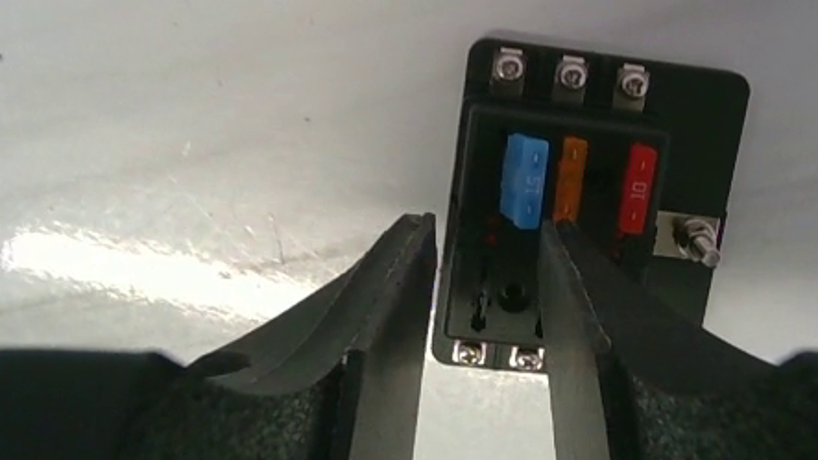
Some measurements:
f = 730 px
<question>Is the blue fuse at pixel (525, 159) beyond where the jaws end up after a 3.9 cm advance along their pointing direction? Yes or no?</question>
<answer>no</answer>
<question>How far in the gripper's pointing direction does the red fuse at pixel (645, 157) lie beyond the fingertips?</question>
<answer>2.7 cm</answer>
<question>how far do the fingers have to go forward to get to the seated orange fuse at pixel (571, 169)</question>
<answer>2.4 cm</answer>
<question>Operator check: the blue fuse at pixel (525, 159) left or right of TCP?</question>
<answer>right</answer>
<question>How far does the seated orange fuse at pixel (571, 169) sit to either side of the jaws?</question>
<answer>2.2 cm right</answer>
<question>Compared with the jaws, is the red fuse at pixel (645, 157) on the left or the right?</question>
<answer>right</answer>
